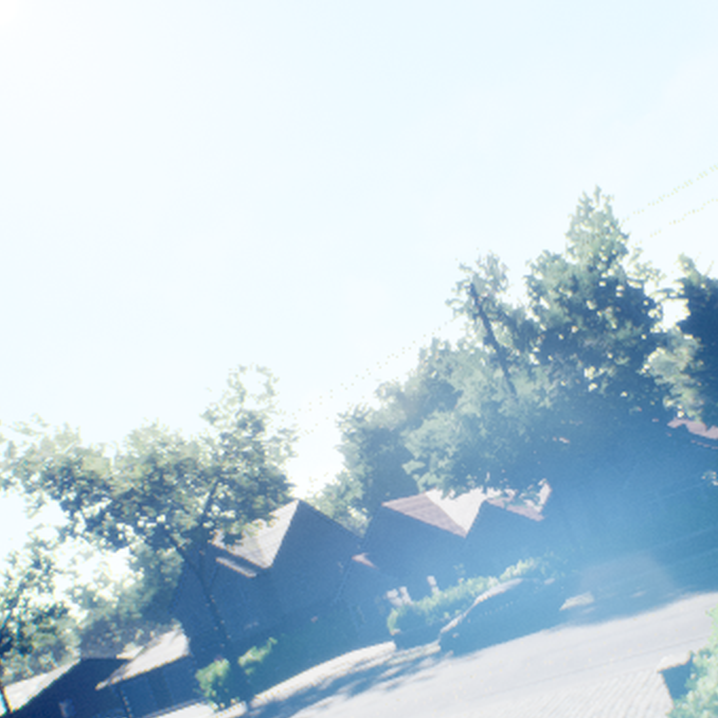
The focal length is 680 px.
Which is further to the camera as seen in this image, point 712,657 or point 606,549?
point 606,549

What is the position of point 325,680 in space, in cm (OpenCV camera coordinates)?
(-153, 1473, 2950)

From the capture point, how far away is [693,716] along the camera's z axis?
4800 millimetres

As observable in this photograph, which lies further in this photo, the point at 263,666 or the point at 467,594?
the point at 263,666

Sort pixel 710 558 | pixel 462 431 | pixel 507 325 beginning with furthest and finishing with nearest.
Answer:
1. pixel 507 325
2. pixel 462 431
3. pixel 710 558

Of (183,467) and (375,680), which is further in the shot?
(183,467)

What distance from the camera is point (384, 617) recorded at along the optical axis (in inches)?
1754

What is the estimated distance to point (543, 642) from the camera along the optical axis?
18.2 metres

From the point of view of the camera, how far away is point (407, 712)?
16.4 meters

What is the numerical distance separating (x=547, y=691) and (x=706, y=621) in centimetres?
389

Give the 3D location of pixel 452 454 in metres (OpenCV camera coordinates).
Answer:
(3.72, 3.84, 25.96)

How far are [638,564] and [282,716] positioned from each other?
14.7 metres

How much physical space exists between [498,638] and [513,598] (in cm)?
171

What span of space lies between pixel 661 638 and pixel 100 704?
223ft

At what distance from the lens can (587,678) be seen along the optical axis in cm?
1255

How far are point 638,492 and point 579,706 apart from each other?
2328cm

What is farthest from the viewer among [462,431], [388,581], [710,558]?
[388,581]

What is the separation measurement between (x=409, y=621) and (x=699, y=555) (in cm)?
1365

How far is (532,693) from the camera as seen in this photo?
13206mm

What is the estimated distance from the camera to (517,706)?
12650 mm

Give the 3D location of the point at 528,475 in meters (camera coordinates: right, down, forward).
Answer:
(6.91, 4.80, 26.35)

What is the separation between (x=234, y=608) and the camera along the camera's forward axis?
4768 cm

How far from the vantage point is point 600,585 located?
23954mm
